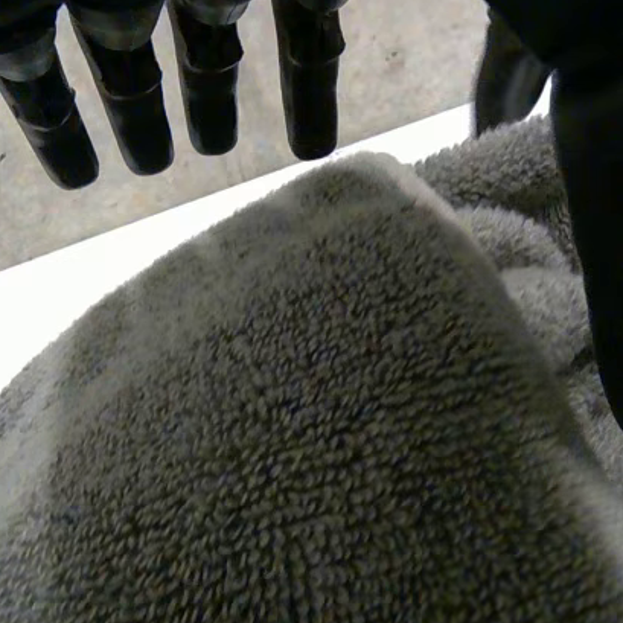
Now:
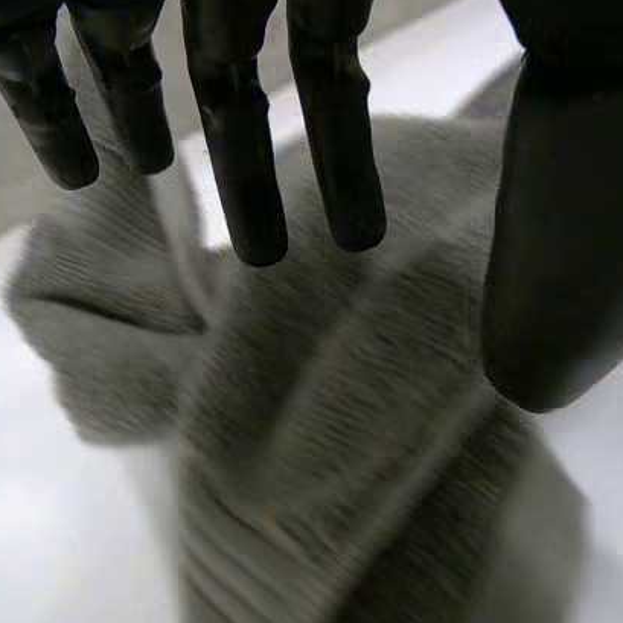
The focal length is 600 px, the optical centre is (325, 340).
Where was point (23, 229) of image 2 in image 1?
[112, 234]
